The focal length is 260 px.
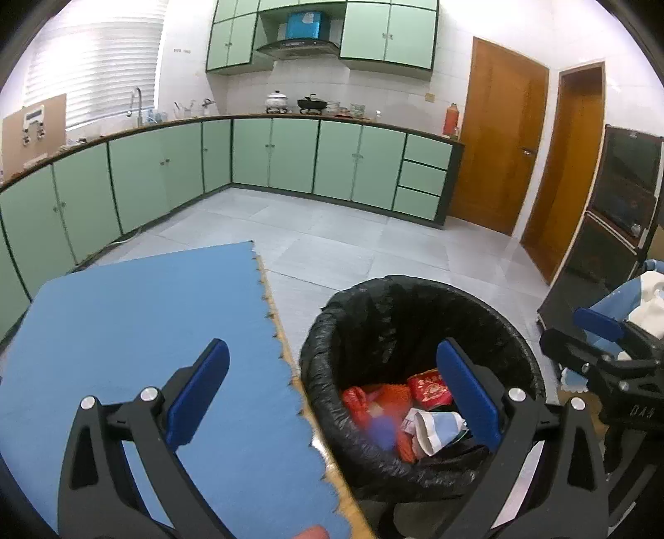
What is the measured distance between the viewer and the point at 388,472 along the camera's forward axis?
173 mm

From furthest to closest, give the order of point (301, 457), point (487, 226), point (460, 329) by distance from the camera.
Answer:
point (487, 226) > point (460, 329) > point (301, 457)

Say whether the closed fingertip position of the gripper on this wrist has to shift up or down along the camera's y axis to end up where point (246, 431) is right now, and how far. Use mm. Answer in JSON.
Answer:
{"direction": "down", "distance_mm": 121}

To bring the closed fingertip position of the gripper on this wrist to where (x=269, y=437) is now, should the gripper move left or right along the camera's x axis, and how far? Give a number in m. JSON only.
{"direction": "left", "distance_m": 0.061}

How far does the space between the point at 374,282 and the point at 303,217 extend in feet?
5.417

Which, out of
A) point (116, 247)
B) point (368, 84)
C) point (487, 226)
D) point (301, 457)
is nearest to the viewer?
point (301, 457)

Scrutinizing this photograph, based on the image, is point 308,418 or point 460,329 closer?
point 308,418

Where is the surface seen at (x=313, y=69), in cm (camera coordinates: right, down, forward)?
(-21.3, -212.8, 206.4)

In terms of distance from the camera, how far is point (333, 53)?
182.3cm

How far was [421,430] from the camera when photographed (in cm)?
38.0

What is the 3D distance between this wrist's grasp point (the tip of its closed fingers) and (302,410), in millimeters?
151

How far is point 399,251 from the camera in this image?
1657 mm

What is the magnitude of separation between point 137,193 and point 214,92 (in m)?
1.753

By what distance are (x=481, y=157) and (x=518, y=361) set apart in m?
2.474

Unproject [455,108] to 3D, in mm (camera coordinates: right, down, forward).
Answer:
(1068, -1430, 1717)

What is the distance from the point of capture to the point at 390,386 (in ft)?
1.584

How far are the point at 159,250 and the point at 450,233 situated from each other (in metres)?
2.250

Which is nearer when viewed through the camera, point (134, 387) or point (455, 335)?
point (134, 387)

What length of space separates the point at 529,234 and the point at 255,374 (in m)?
2.836

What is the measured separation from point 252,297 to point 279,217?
1.636m

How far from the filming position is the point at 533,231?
2028 mm

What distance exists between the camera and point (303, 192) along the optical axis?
2.284 meters

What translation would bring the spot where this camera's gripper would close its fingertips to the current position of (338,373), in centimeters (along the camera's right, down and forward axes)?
(0.7, 11.5, 22.6)

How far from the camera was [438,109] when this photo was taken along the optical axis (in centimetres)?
196.4

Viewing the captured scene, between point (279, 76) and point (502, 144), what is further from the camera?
point (279, 76)

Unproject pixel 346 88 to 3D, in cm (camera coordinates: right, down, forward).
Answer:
(12.4, -186.0, 210.5)

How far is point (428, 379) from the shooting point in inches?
17.96
